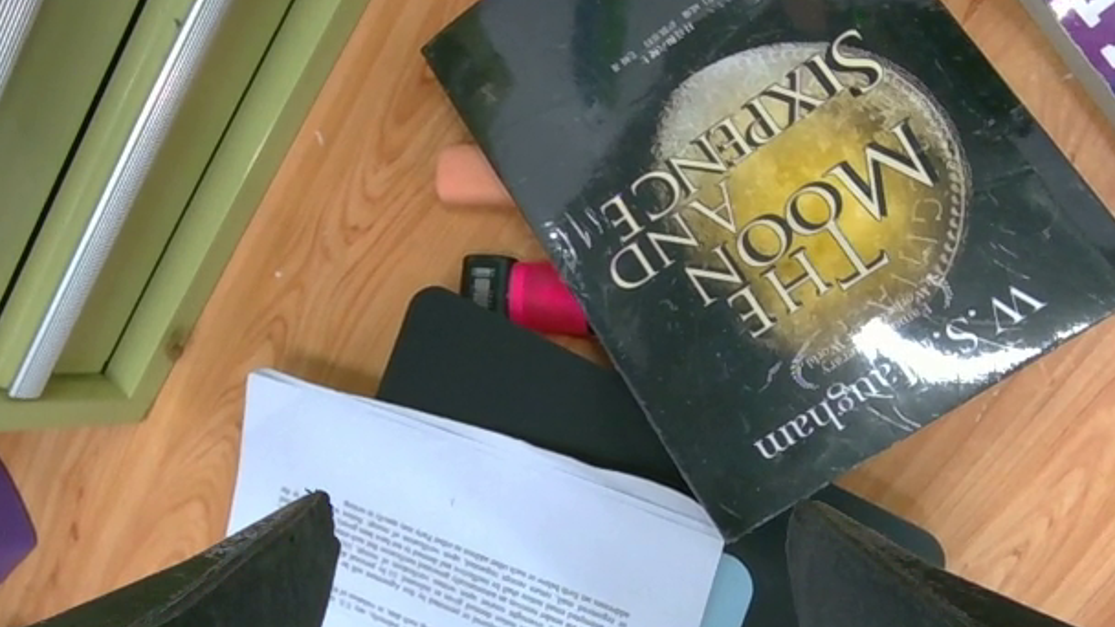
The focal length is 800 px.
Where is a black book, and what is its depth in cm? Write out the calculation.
Pixel: (831, 237)
Endpoints: (575, 290), (972, 46)
Apparent span = sqrt((972 - 575)^2 + (290 - 46)^2) = 466 px
True span: about 14.7 cm
Distance = focal length * true span / apparent span = 800 * 14.7 / 466 = 25.2 cm
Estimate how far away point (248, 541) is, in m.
0.113
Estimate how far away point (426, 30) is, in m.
0.334
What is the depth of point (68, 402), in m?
0.350
